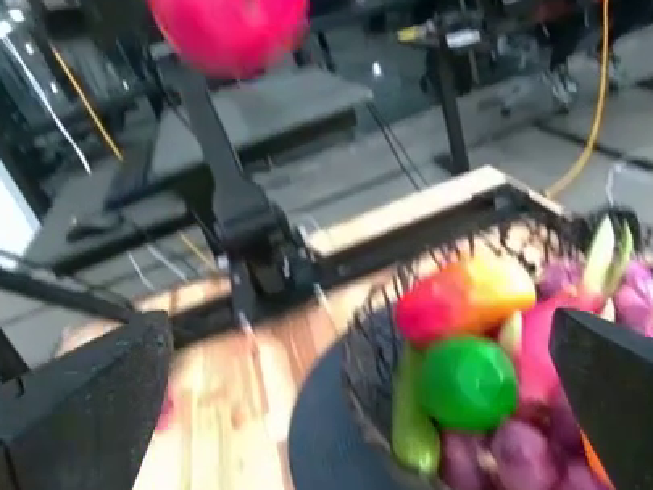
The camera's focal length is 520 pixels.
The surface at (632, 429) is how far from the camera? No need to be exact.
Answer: Close to 8 centimetres.
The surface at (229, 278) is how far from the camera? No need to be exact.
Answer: Close to 78 centimetres.
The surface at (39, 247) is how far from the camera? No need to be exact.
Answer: Close to 104 centimetres.
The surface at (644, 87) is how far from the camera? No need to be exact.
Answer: Close to 314 centimetres.
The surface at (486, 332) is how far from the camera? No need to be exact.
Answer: Close to 40 centimetres.
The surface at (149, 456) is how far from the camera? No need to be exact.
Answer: Close to 55 centimetres.
